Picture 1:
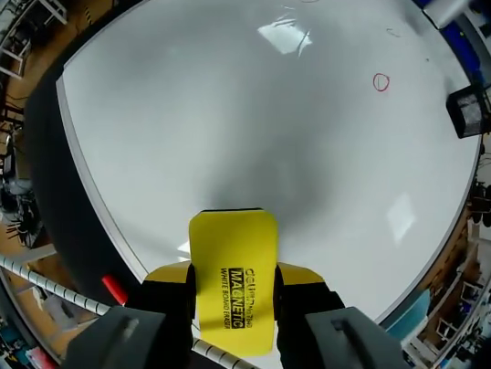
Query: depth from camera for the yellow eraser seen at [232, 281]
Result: About 90mm.
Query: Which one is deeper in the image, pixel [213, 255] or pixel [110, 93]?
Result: Pixel [110, 93].
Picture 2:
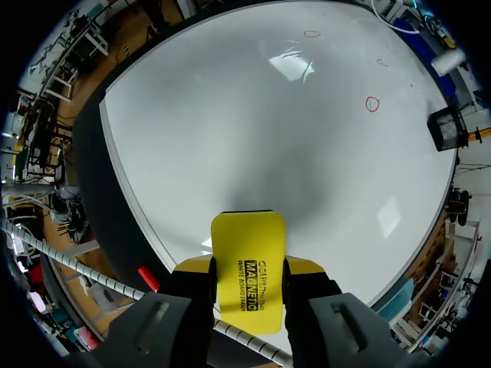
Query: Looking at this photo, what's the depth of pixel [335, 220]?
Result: About 159mm.
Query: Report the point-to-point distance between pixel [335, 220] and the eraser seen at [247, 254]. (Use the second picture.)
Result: About 117mm.
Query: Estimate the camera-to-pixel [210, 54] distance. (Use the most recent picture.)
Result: About 168mm.
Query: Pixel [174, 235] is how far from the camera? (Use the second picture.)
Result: About 163mm.
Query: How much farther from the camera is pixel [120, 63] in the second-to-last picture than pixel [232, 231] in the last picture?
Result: 65mm.
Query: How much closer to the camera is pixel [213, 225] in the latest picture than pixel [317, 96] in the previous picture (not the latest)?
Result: 70mm.
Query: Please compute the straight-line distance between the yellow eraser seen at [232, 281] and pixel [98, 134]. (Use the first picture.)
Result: About 196mm.
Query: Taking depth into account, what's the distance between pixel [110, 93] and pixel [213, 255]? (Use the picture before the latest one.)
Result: About 205mm.
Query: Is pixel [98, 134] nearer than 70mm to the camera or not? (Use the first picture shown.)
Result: No.
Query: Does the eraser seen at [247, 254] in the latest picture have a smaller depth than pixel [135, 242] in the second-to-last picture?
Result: Yes.
